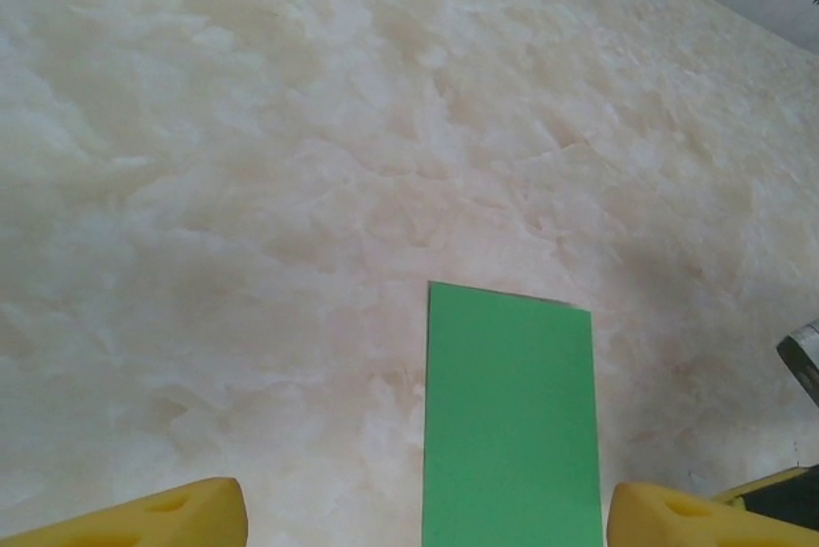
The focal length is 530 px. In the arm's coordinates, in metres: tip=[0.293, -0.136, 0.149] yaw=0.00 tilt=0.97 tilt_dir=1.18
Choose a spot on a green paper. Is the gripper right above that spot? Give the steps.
Green paper: pixel (510, 484)
Where the gripper would land: (253, 524)
Gap right in the picture ≈ 0.121 m
Gap up in the picture ≈ 0.021 m
Picture right, in the arm's axes = (cos(yaw), sin(yaw)) = (cos(0.00), sin(0.00)) = (1.000, 0.000)
Picture up, in the arm's axes = (-sin(yaw), cos(yaw)) = (0.000, 1.000)
Move = gap right × picture right + gap up × picture up = 0.121 × (1.000, 0.000) + 0.021 × (0.000, 1.000) = (0.121, 0.021) m
Target = tip + move = (0.293, -0.136) + (0.121, 0.021) = (0.414, -0.115) m
Length of the move = √(0.121² + 0.021²) = 0.123 m
Lined up (within 0.02 m)? 0.123 ≥ 0.02, so no
